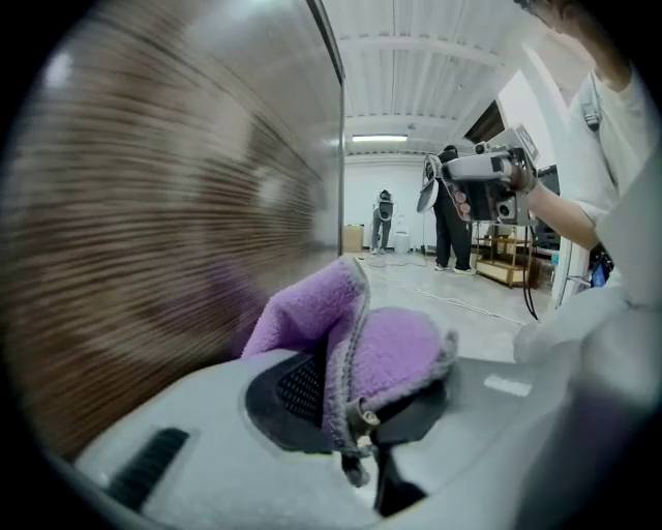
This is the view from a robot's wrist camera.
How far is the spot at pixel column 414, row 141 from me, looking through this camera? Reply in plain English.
Roughly 3.07 m.
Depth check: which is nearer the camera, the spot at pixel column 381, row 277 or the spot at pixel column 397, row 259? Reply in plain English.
The closer one is the spot at pixel column 381, row 277.
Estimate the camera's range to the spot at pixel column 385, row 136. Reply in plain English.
Maybe 2.66 m.
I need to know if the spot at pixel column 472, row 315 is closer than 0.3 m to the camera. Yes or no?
no
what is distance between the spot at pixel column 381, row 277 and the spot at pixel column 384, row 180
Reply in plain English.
3.58 m or so.
